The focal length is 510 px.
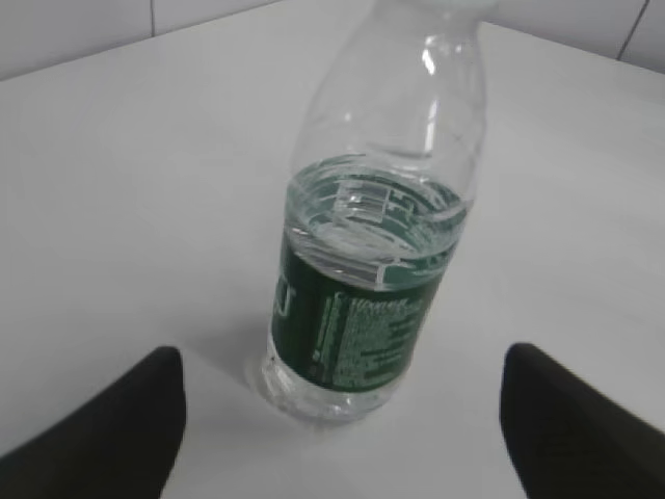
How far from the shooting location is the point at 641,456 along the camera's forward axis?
7.0 cm

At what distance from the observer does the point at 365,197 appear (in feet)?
0.49

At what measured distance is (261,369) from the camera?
8.59 inches

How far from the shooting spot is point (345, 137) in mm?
386

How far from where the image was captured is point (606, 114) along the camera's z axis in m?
0.50

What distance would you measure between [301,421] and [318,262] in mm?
78

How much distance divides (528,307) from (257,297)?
14.3 cm

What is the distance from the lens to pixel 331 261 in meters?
0.16

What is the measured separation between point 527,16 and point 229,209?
57.4cm

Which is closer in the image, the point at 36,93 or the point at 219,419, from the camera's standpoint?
the point at 219,419

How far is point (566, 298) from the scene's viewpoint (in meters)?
0.28

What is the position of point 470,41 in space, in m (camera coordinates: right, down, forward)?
(0.165, -0.229, 0.617)

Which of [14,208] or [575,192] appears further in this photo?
[575,192]

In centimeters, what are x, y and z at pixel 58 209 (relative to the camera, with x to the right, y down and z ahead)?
(-14.7, -1.2, 27.8)

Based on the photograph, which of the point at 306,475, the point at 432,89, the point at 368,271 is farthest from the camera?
the point at 432,89

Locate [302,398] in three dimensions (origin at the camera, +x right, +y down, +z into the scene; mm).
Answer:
(-12, 64, 198)

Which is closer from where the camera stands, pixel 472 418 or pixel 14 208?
pixel 472 418

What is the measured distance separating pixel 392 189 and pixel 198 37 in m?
0.42

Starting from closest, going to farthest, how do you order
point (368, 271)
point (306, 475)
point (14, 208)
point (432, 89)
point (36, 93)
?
1. point (368, 271)
2. point (306, 475)
3. point (14, 208)
4. point (36, 93)
5. point (432, 89)

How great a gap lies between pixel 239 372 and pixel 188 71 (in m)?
0.31

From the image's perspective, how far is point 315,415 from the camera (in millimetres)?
201

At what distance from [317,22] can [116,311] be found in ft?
1.51

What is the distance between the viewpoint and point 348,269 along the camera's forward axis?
0.512ft
